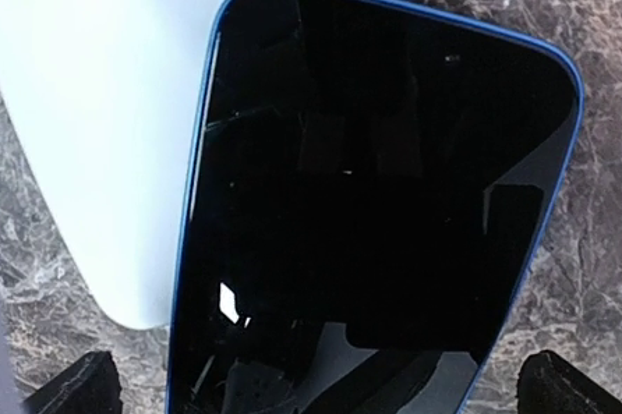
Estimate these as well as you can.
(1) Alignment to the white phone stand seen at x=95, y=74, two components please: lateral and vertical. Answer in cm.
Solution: 4.8 cm left, 6.0 cm up
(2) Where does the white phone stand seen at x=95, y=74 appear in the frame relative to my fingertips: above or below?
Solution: Above
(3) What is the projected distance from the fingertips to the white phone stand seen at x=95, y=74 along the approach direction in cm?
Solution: Approx. 3.0 cm
